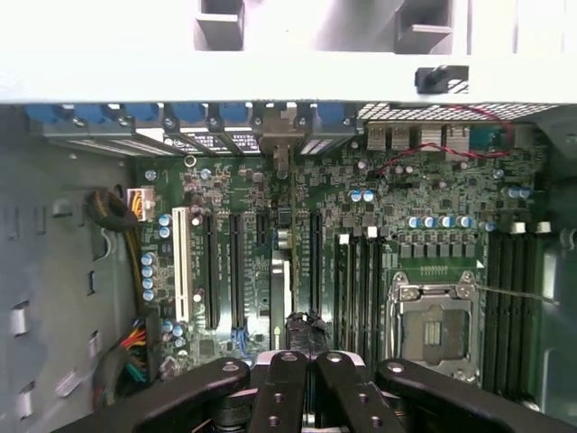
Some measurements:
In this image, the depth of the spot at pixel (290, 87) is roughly twelve centimetres.
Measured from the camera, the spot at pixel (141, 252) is twenty-seven centimetres away.
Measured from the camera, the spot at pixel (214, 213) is twenty-seven centimetres away.
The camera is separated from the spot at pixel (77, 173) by twenty centimetres.
